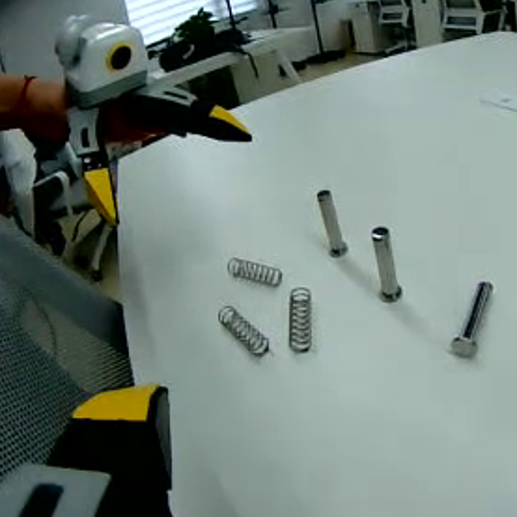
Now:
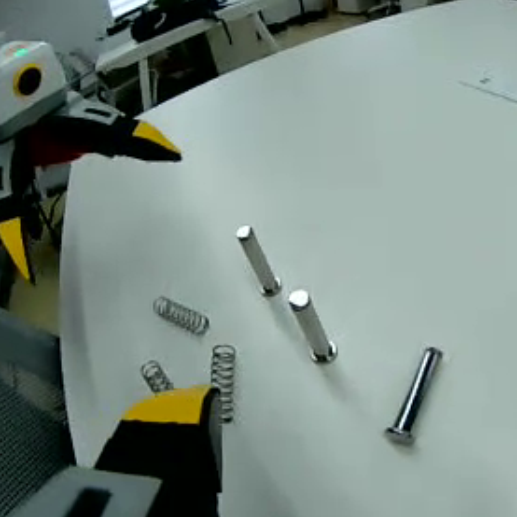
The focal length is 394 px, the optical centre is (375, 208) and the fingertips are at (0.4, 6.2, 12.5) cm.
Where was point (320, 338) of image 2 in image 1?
[391, 273]
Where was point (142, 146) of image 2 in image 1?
[216, 127]
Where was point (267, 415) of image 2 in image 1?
[342, 342]
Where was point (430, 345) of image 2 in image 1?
[482, 281]
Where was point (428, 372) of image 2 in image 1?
[481, 300]
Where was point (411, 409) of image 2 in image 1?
[469, 326]
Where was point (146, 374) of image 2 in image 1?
[223, 319]
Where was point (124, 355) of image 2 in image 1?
[190, 312]
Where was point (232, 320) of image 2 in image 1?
[303, 274]
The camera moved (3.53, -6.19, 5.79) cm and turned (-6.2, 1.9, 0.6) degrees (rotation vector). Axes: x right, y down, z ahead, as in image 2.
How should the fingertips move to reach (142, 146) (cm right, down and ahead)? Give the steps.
Match in image 1: (216, 127)
Lens distortion: large, but it mostly cancels out here
With the camera's turn undone = (216, 127) rotated by (6.2, -1.9, -0.6) degrees = (195, 82)
Disparity in y = 82 - 146 = -64 px
Pixels from centre = 82 - 208 = -126 px
Depth = (focal length · move down - pixels from centre · move ahead) / disparity = (394 · (-6.19) - (-126) · 5.79) / (-64) = (-2438.86 - (-729.54)) / (-64) = -1709.32 / (-64) = 26.7 cm
Right of the camera ≈ -18.2 cm
Down from the camera ≈ -4.9 cm
Offset = (right, down, depth) - fingertips = (-18.2, -4.9, 26.7) - (0.4, 6.2, 12.5) = (-18.6, -11.1, 14.2) cm
Would closing now pinch that exact spot? no
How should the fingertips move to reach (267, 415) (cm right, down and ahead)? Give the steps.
Match in image 1: (342, 342)
Lens distortion: too large to triangulate
Estimated depth ≈ 21.1 cm
Right of the camera ≈ -6.6 cm
Down from the camera ≈ 12.7 cm
Offset = (right, down, depth) - fingertips = (-6.6, 12.7, 21.1) - (0.4, 6.2, 12.5) = (-7.0, 6.5, 8.6) cm
Would closing now pinch that exact spot? no
